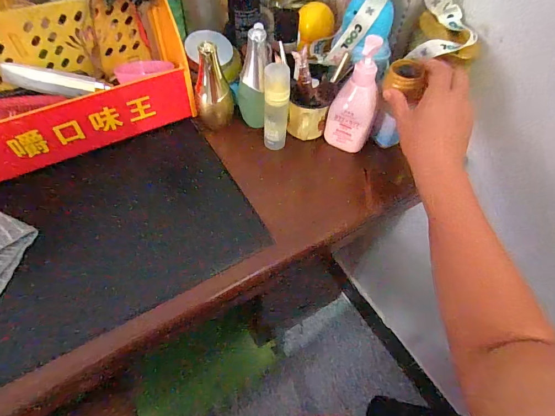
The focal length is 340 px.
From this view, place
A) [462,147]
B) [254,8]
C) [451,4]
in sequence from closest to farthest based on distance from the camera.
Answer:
[462,147] < [451,4] < [254,8]

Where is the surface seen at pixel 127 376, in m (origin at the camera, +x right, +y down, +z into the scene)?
(-0.213, 0.238, 0.480)

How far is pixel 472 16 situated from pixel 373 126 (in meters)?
0.188

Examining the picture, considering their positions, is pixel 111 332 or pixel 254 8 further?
pixel 254 8

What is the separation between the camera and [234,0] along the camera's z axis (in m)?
0.532

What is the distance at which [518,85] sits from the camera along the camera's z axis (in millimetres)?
444

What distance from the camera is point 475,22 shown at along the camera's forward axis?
45.9 centimetres

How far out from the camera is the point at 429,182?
408 millimetres

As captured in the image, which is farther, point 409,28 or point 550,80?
point 409,28

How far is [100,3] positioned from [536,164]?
25.13 inches

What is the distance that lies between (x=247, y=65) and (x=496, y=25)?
0.332 meters

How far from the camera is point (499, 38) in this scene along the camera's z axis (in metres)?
0.443

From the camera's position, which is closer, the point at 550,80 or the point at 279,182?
the point at 550,80

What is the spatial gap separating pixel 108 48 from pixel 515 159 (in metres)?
0.625

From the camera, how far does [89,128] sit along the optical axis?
485mm

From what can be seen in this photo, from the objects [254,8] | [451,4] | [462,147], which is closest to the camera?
[462,147]

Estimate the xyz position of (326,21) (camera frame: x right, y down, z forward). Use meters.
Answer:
(0.083, -0.312, 0.566)

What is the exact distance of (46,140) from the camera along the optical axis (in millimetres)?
465

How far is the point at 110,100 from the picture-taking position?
477 mm

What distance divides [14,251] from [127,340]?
191mm

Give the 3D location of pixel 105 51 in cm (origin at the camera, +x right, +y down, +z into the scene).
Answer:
(-26.3, -23.9, 51.6)

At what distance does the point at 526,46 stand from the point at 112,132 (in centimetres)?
56.8

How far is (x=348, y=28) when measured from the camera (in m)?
0.463
